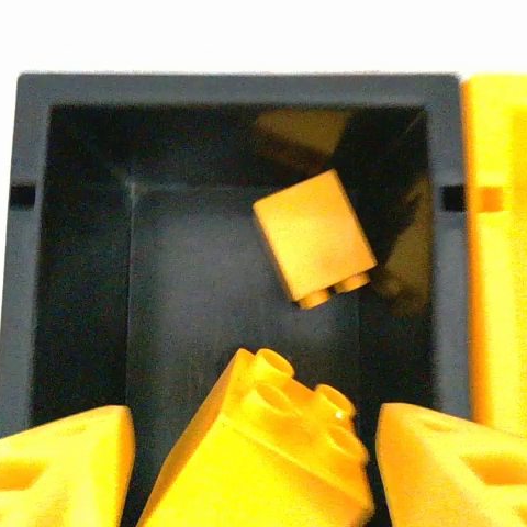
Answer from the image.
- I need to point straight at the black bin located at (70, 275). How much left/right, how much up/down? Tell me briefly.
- Shift 5.5 cm to the left and 1.3 cm up.
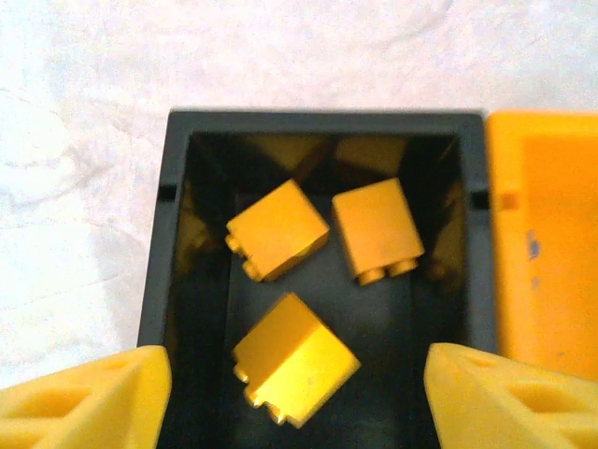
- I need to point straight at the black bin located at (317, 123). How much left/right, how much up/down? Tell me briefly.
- Shift 0.8 cm to the right and 4.6 cm up.
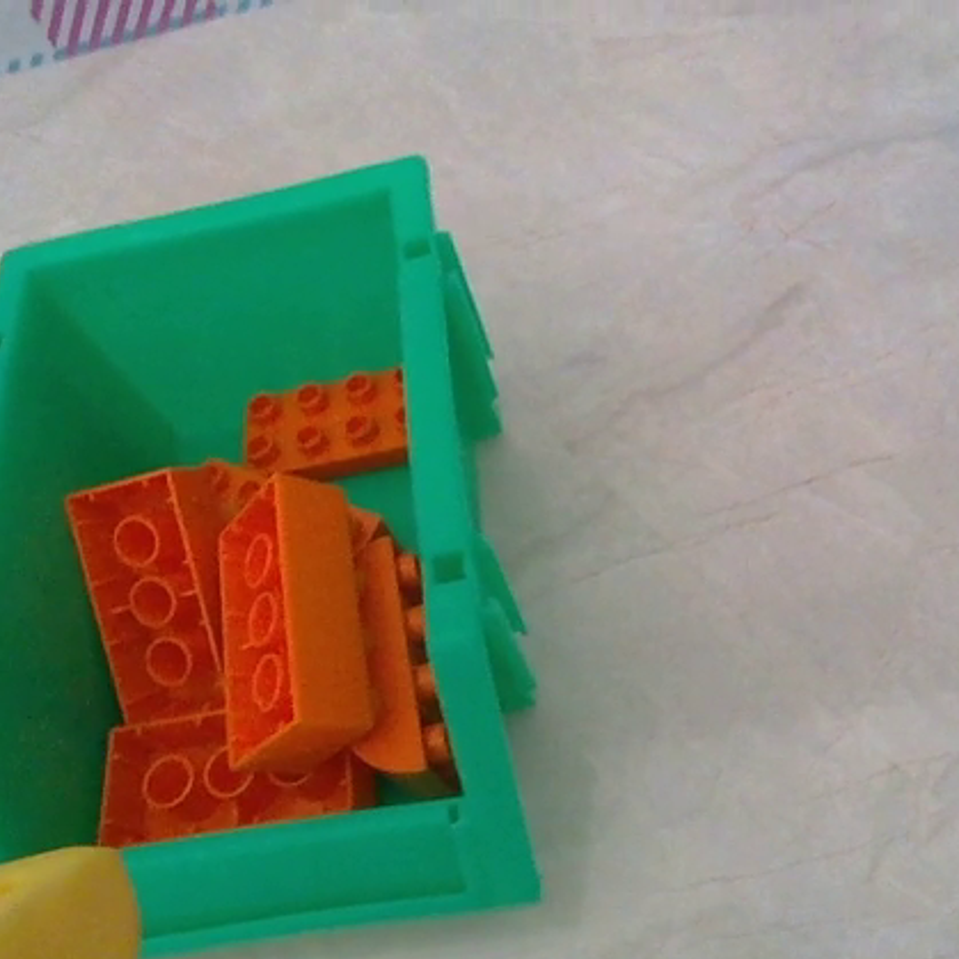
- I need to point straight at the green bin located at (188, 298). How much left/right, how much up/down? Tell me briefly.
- Shift 10.8 cm to the left and 2.6 cm up.
